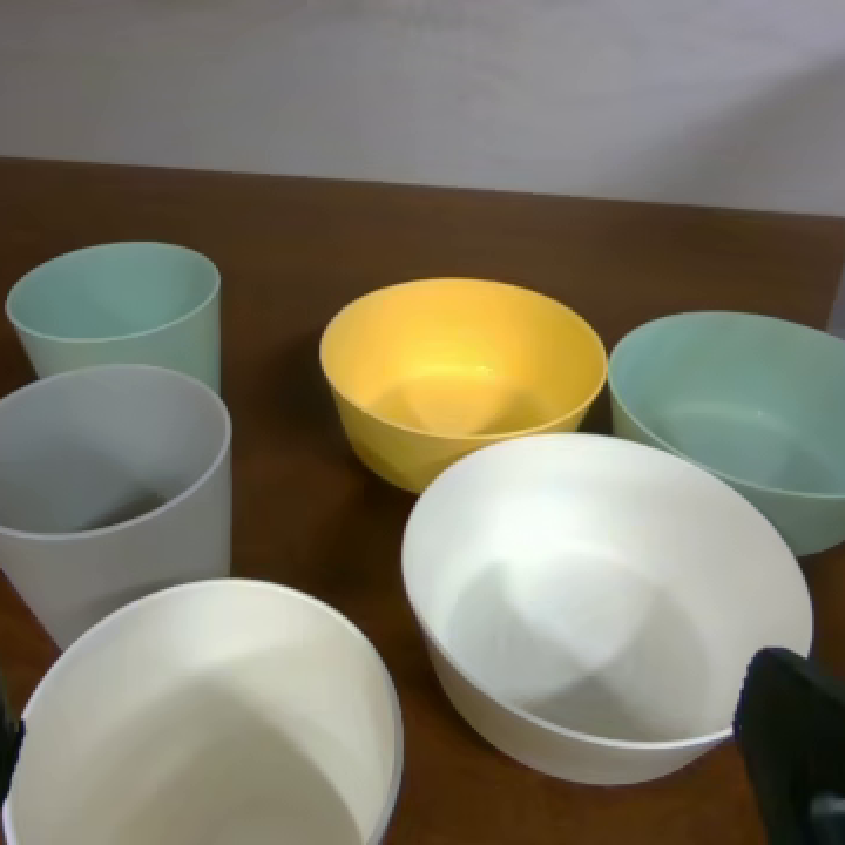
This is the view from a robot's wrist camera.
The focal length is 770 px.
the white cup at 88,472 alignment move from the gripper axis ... 101 mm to the left / 56 mm down
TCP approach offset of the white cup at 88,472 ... 154 mm
